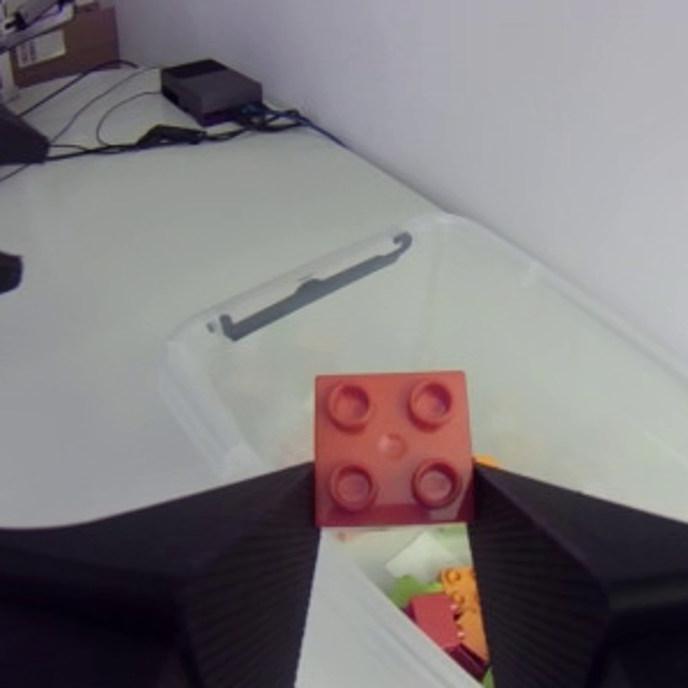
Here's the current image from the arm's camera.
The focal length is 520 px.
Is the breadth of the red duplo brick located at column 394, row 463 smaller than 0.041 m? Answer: Yes.
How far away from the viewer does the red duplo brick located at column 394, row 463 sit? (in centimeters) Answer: 9.7 cm.
